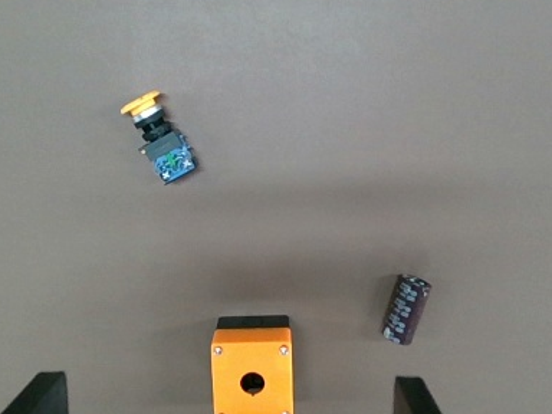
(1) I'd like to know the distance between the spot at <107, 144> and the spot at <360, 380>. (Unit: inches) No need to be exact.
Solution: About 13 in, straight-line.
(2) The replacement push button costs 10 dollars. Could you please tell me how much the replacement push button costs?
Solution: The replacement push button costs 10 dollars.
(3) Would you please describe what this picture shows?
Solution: The picture shows a plain grey surface holding a yellow-topped push button with a blue part at its base, an orange and black box with a hole in it, and a dark cylindrical component, with two dark gripper tips at the bottom edge.
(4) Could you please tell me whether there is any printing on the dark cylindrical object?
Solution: Yes, there is light-coloured printing on it.
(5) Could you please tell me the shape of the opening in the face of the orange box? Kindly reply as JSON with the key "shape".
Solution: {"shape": "circle"}
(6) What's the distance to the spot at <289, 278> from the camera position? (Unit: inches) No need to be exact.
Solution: 22 in or so.
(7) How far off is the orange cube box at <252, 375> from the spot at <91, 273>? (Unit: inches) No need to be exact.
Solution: I get 7 in.
